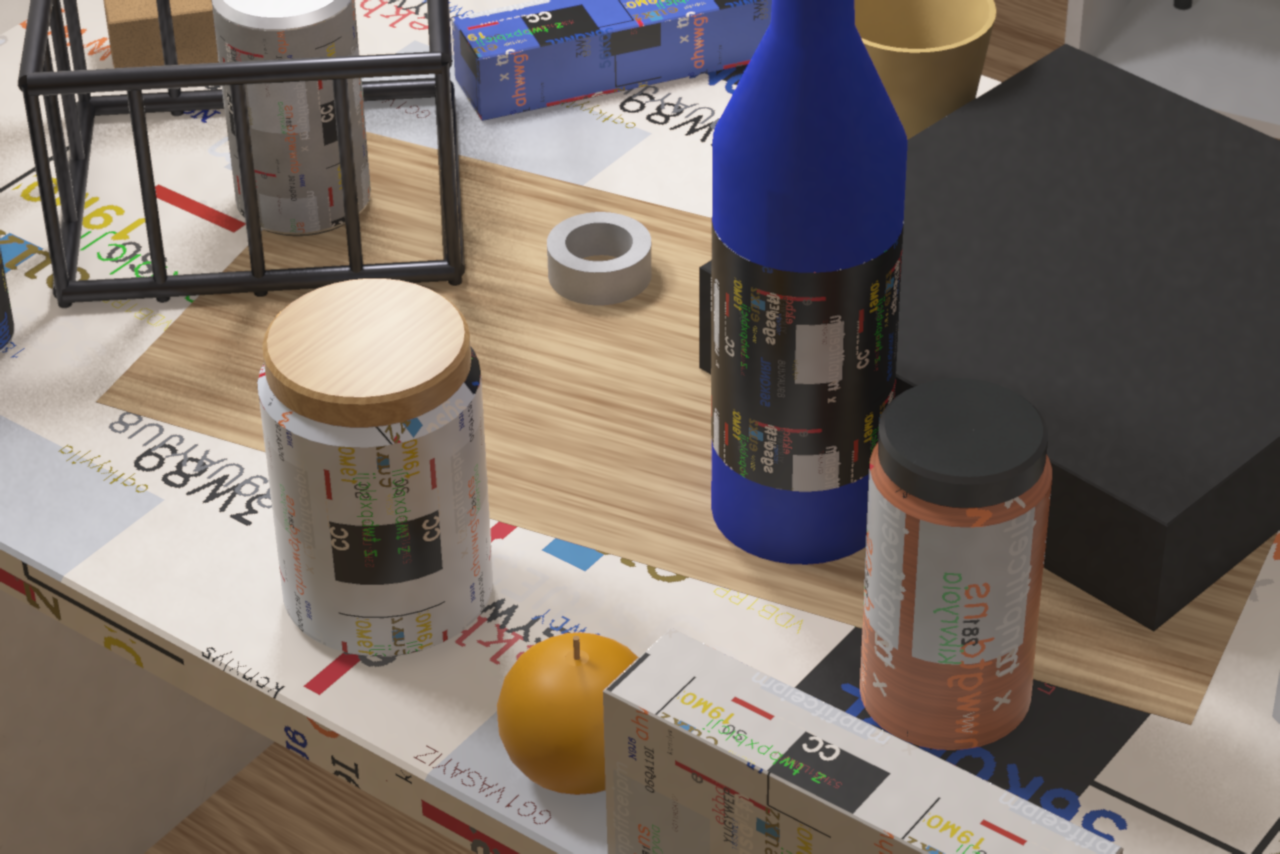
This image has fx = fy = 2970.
the jar at pixel column 954, row 563 / the point at column 917, row 241 distance ... 0.9 feet
viewer distance to the jar at pixel column 954, row 563 ... 3.6 feet
depth to the can at pixel column 294, row 111 ... 4.5 feet
